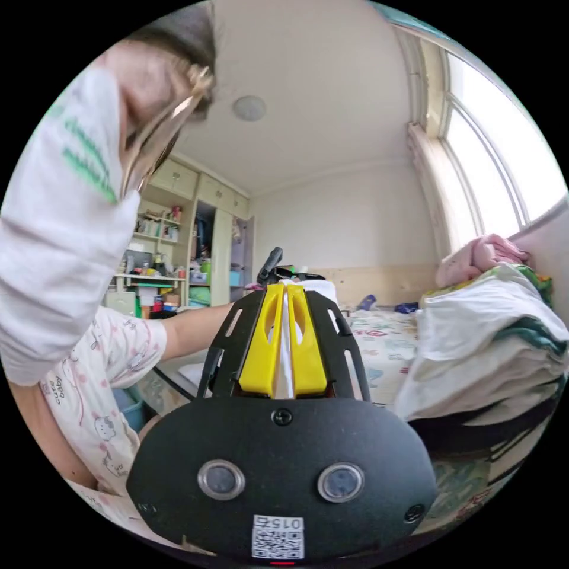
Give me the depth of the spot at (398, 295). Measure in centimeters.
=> 237.4
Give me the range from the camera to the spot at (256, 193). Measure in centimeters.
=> 375.4
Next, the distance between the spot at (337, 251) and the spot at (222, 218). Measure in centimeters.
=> 241.8
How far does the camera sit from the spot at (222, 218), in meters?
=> 3.180
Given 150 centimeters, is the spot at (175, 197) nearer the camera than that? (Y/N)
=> N
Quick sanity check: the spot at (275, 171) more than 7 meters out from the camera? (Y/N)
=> N
